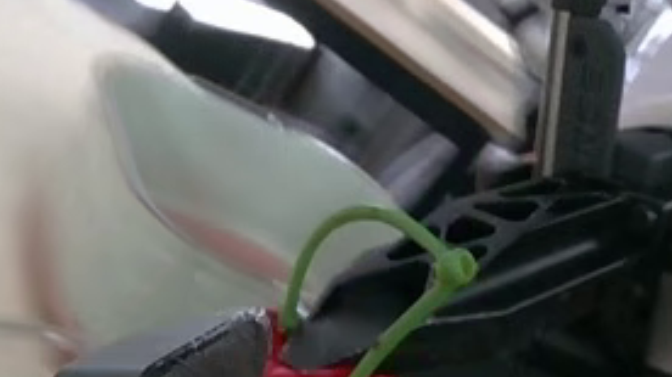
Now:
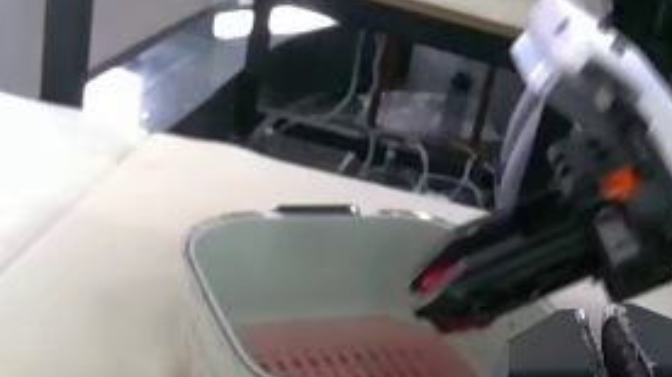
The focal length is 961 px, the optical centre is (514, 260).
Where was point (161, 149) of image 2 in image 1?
[70, 12]
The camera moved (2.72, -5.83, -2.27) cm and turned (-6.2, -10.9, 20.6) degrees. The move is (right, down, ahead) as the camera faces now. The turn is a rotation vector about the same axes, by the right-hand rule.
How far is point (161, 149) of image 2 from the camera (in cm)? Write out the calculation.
In image 1: (70, 12)
Lens distortion: small
Without the rotation = (70, 12) rotated by (6.2, 10.9, -20.6) degrees = (193, 57)
Shift in y = 57 - 149 = -92 px
Pixels from centre = 57 - 260 = -203 px
Depth = (focal length × move down - pixels from centre × move ahead) / shift = (961 × (-5.83) - (-203) × (-2.27)) / (-92) = (-5602.63 - 460.81) / (-92) = -6063.44 / (-92) = 65.9 cm
